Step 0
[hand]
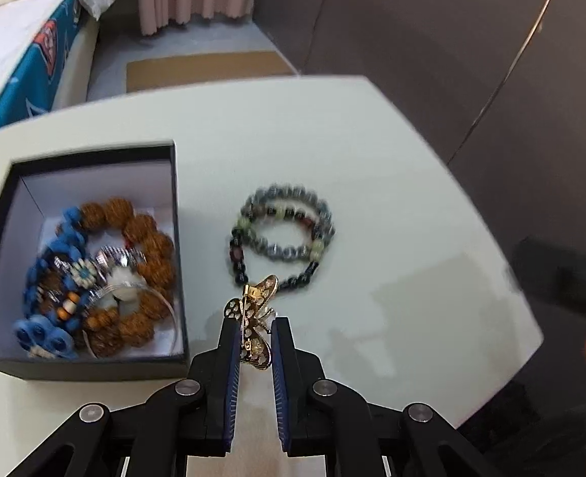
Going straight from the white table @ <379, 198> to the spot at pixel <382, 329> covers 11.1 centimetres.
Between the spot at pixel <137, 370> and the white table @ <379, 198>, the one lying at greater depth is the white table @ <379, 198>.
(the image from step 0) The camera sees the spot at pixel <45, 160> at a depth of 13.3 centimetres.
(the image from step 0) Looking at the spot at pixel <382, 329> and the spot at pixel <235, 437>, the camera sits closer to the spot at pixel <235, 437>.
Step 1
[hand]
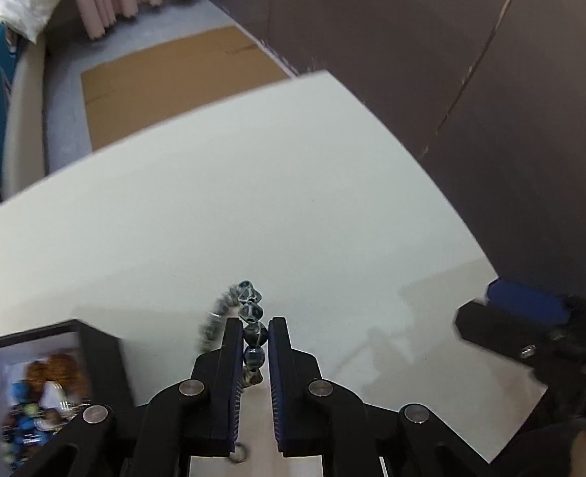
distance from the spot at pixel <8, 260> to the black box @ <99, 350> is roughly 13.4 centimetres
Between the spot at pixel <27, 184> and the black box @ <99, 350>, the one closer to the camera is the black box @ <99, 350>.
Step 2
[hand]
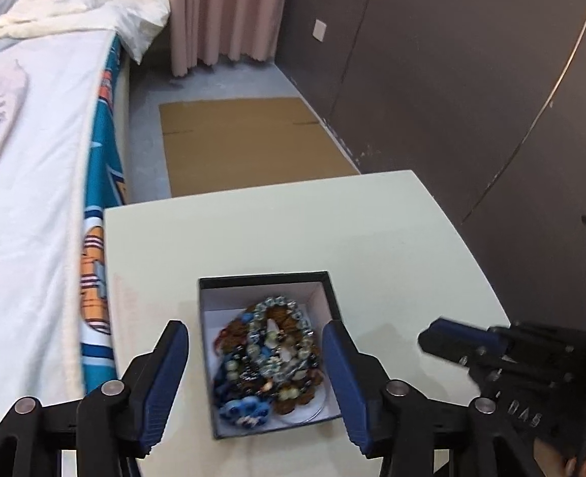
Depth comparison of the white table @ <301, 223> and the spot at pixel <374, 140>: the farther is the spot at pixel <374, 140>.
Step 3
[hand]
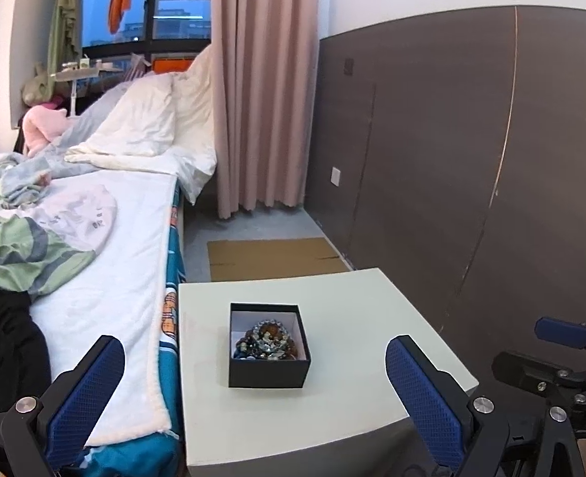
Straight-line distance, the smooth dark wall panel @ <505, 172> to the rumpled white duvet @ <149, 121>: 167.3 centimetres.
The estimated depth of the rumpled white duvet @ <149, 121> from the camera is 153.2 centimetres.
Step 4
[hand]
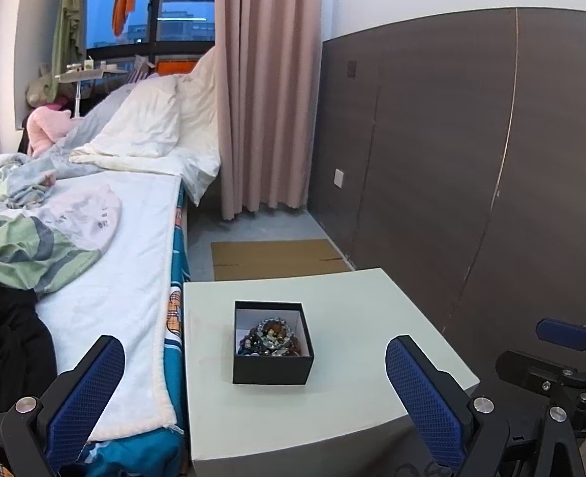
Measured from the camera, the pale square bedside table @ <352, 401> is 38.4 centimetres away.
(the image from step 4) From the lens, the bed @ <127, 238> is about 71.0 centimetres away.
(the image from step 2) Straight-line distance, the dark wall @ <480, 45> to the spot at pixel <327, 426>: 86.5 centimetres.
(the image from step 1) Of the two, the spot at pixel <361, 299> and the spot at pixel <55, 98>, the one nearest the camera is the spot at pixel <361, 299>.
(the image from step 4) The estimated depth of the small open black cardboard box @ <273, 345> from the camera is 43.0 centimetres.
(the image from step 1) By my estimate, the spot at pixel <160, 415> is 6.2 centimetres from the camera.
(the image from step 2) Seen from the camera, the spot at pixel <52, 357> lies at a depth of 19.4 centimetres.
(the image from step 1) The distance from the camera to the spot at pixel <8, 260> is 16.5 centimetres.
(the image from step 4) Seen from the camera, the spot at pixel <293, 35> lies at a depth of 158.1 centimetres.
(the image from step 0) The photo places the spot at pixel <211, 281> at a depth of 18.2 centimetres.
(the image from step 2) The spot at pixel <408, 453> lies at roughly 5.5 centimetres from the camera.
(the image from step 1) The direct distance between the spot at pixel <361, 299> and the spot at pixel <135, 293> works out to 14.4 centimetres.
